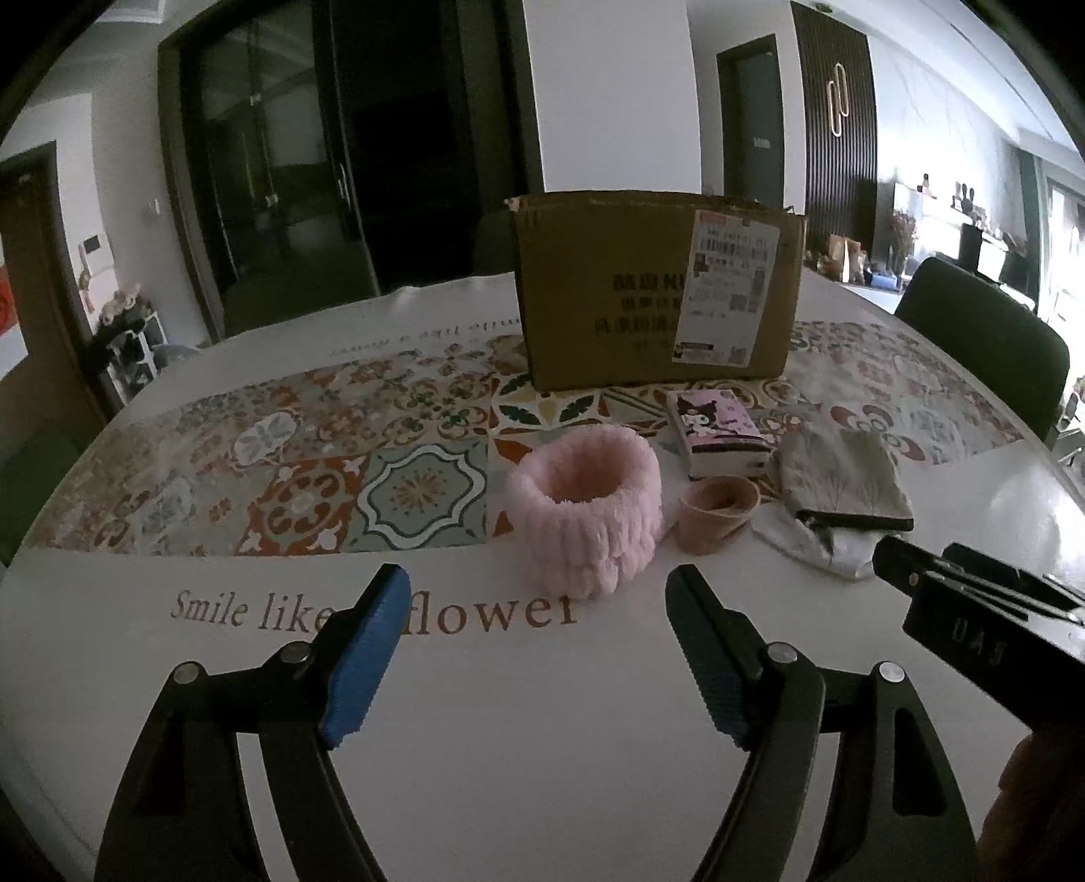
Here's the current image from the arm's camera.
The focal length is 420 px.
Question: Would you mind estimating how wide the pink fluffy headband is? No need to be exact.
Answer: From the image, the width of the pink fluffy headband is estimated at 7 cm.

Question: Of the cardboard box and the pink tissue pack, which sits deeper in the scene?
Answer: Between the cardboard box and the pink tissue pack, the object deeper in the scene is the cardboard box.

Question: I'm trying to tell which is farther from the camera, the patterned mat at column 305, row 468 or the white table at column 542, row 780.
Answer: Of the pair the patterned mat and the white table, the one farther out is the patterned mat.

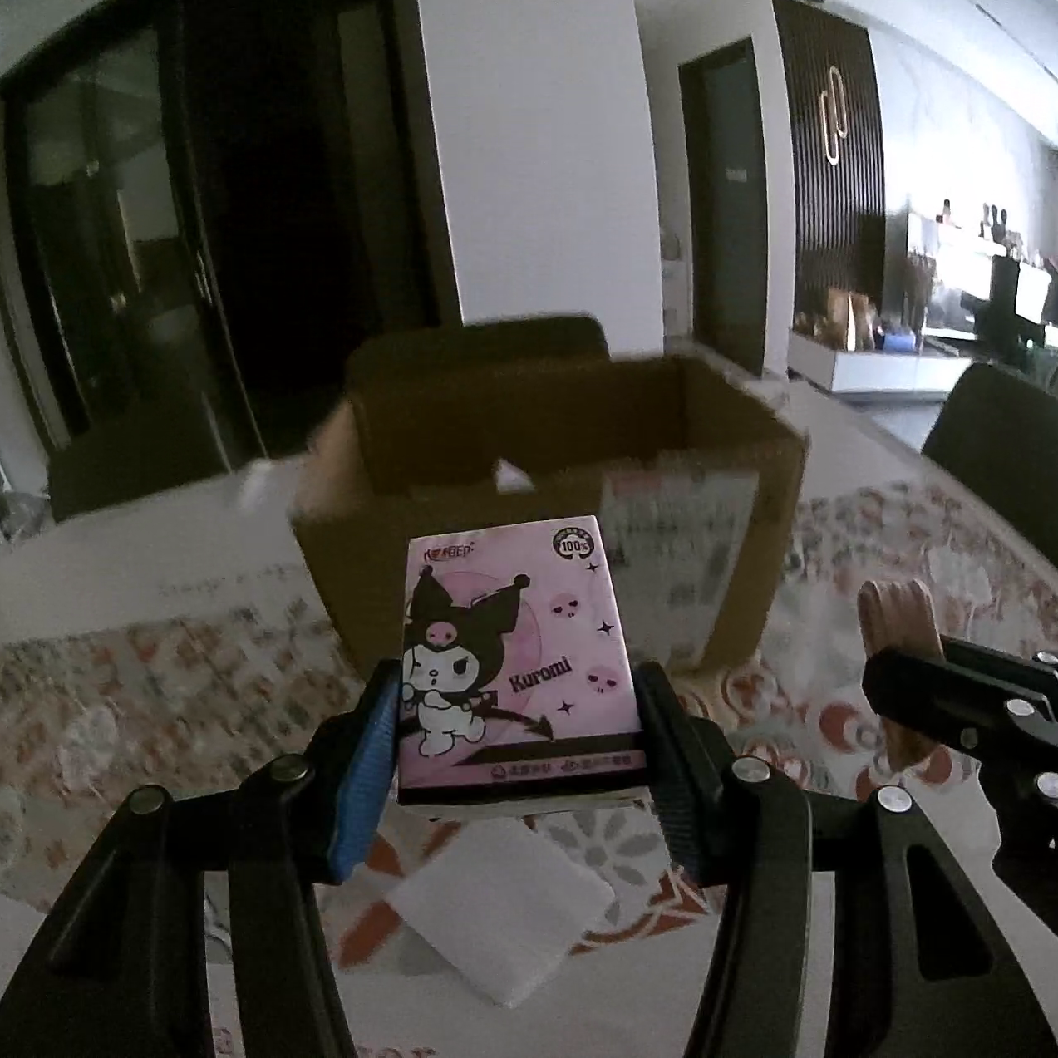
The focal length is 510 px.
Question: Would you mind estimating how wide the pink tissue pack is? No need to be exact.
Answer: From the image, the width of the pink tissue pack is estimated at 5 cm.

Question: Of the pink tissue pack and the white square sheet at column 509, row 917, which sits deeper in the scene?
Answer: Between the pink tissue pack and the white square sheet, the object deeper in the scene is the white square sheet.

